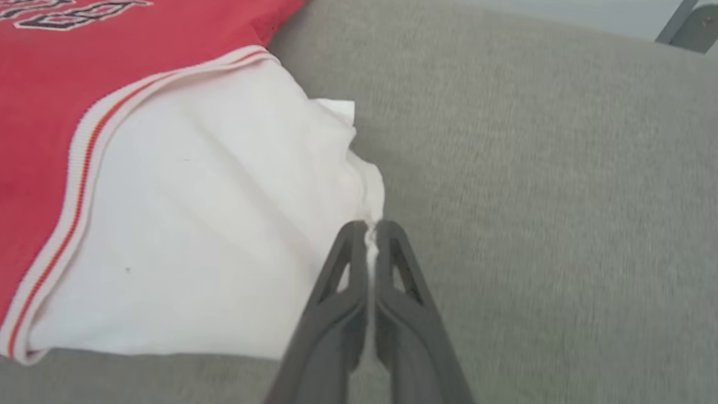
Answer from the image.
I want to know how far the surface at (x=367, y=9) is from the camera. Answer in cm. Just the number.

31.0

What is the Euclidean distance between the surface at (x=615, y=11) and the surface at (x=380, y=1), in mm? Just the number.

275

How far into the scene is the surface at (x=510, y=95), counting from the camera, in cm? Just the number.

27.0

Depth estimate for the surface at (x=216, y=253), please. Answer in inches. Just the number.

5.7

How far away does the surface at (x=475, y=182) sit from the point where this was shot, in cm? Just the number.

24.2

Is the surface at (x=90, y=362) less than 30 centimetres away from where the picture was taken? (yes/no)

Yes

